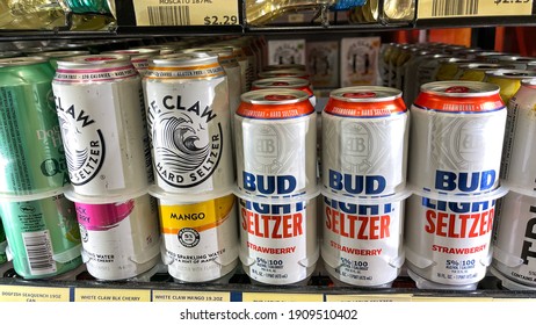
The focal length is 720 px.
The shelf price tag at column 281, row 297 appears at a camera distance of 23 in.
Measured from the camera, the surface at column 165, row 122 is 21 in away.
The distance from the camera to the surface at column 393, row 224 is 22 in.
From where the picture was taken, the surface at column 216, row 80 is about 22 in away.
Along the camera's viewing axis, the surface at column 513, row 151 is 22 in out.
